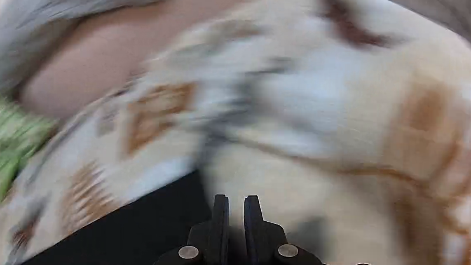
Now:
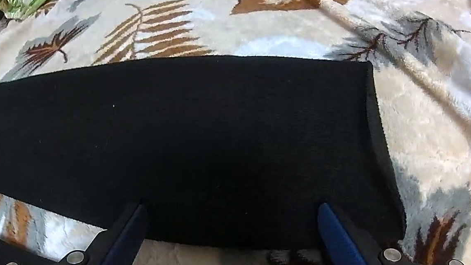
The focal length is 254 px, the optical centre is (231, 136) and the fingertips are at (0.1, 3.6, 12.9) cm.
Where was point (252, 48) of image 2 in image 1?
[141, 186]
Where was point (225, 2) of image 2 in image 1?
[119, 151]
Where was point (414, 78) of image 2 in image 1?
[250, 145]
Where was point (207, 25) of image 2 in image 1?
[113, 179]
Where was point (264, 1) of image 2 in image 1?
[140, 138]
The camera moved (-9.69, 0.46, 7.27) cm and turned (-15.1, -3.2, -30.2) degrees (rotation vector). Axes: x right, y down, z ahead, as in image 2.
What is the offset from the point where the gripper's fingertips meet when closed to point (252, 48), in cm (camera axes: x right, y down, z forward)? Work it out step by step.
Match in image 1: (141, 186)
Lens distortion: too large to triangulate
Depth ≈ 18.5 cm
Right of the camera ≈ 1.6 cm
Down from the camera ≈ -6.7 cm
From the fingertips = (right, down, depth) - fingertips = (1.6, -6.7, 18.5) - (0.1, 3.6, 12.9) = (1.5, -10.3, 5.6) cm
Between the fingers? no
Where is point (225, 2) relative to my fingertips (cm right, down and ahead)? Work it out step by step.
Match in image 1: (119, 151)
Lens distortion: too large to triangulate
Depth ≈ 23.2 cm
Right of the camera ≈ -0.6 cm
Down from the camera ≈ -13.6 cm
From the fingertips = (right, down, depth) - fingertips = (-0.6, -13.6, 23.2) - (0.1, 3.6, 12.9) = (-0.7, -17.2, 10.3) cm
Between the fingers? no
